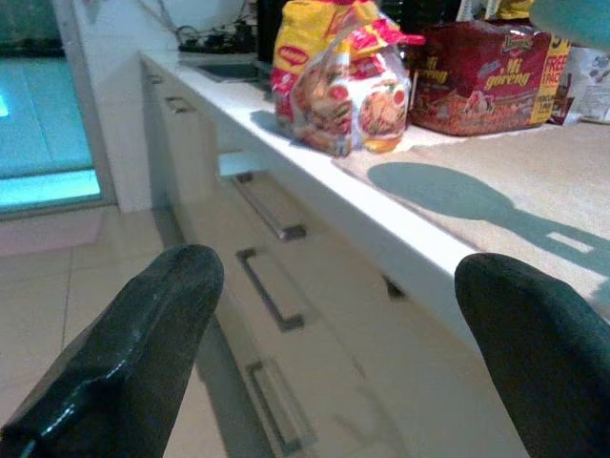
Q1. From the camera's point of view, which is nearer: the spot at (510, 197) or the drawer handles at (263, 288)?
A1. the spot at (510, 197)

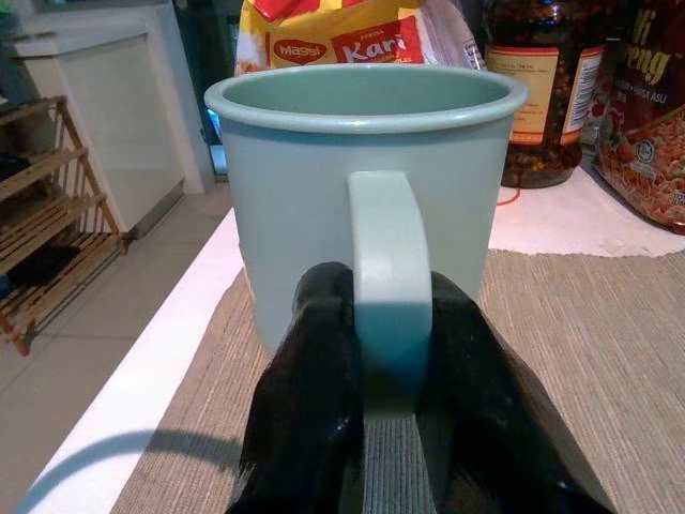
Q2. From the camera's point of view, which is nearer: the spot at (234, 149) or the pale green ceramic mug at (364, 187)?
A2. the pale green ceramic mug at (364, 187)

